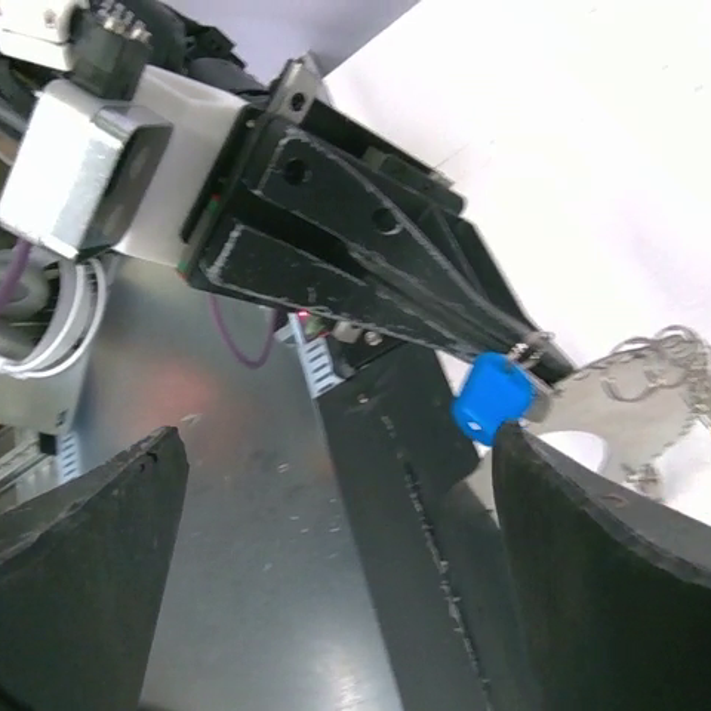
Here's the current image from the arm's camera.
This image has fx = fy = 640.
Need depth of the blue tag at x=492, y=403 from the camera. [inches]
approximately 8.2 inches
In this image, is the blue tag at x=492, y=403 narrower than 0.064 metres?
yes
